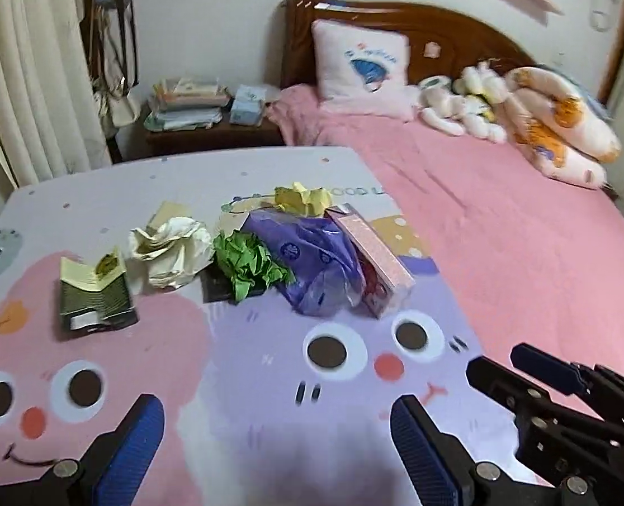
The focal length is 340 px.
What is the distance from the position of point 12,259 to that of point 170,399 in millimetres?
333

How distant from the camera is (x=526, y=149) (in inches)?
52.83

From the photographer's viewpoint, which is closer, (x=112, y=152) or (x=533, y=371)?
(x=533, y=371)

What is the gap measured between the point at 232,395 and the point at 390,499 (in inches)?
6.73

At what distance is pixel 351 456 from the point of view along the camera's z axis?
0.855 ft

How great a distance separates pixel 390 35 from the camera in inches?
45.06

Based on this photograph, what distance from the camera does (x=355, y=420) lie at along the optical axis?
285mm

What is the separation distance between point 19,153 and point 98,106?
43.1 cm

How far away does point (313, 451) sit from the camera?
0.259 m

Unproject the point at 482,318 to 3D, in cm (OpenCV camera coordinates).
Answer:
(32.1, 10.9, 58.2)

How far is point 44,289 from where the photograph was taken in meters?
0.327

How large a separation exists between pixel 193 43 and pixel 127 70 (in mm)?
357

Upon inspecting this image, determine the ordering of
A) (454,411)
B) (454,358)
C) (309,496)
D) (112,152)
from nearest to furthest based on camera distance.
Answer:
1. (309,496)
2. (454,411)
3. (454,358)
4. (112,152)

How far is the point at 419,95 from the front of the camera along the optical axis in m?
1.331

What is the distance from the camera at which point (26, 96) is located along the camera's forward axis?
1.452 ft

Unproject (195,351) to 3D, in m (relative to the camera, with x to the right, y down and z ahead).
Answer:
(-0.112, 0.094, 0.309)

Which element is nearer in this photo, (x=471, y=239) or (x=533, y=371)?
(x=533, y=371)

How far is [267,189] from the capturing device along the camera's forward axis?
1.687ft

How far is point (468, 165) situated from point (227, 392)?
1063 mm

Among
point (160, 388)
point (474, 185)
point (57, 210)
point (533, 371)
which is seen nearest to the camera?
point (533, 371)

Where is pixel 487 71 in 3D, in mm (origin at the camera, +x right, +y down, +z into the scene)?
(839, -884, 1314)

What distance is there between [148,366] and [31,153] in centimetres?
55.2

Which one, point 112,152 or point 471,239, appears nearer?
point 471,239
